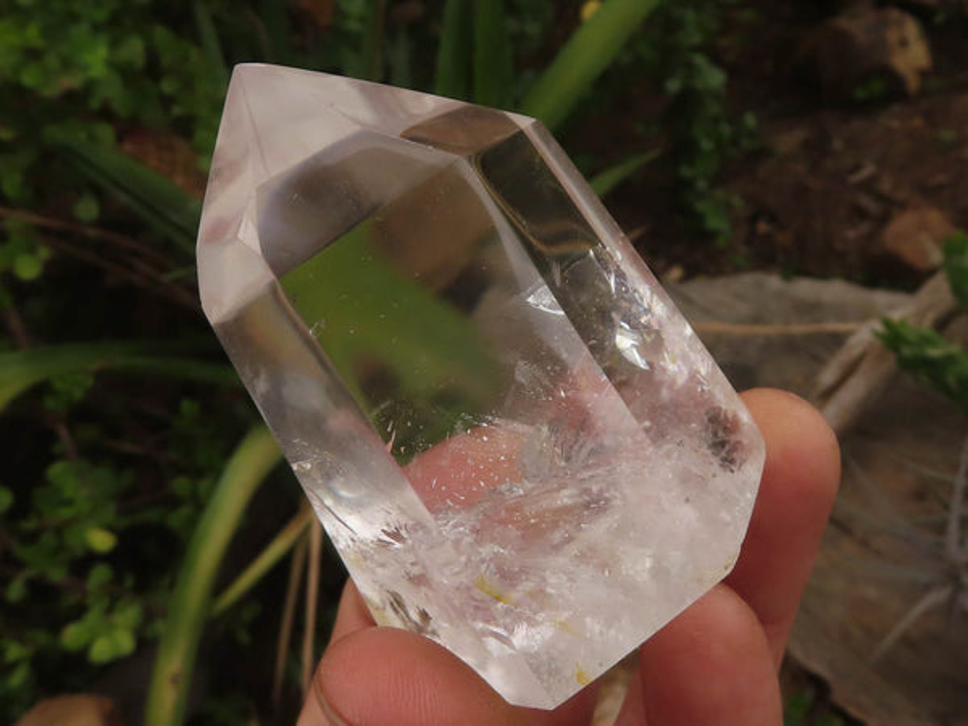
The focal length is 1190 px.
Planning a pinch grasp on the quartz crystal at pixel 470,375: how wide is it in mm? Roughly is fine. Format: JSON

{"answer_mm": 47}

How long is the quartz crystal at pixel 470,375 in mm? Roughly is fine. Format: JSON

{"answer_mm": 80}

How far back from the lens is the quartz crystal at pixel 470,375 in mm? Roughly is fine. Format: JSON

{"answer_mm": 138}

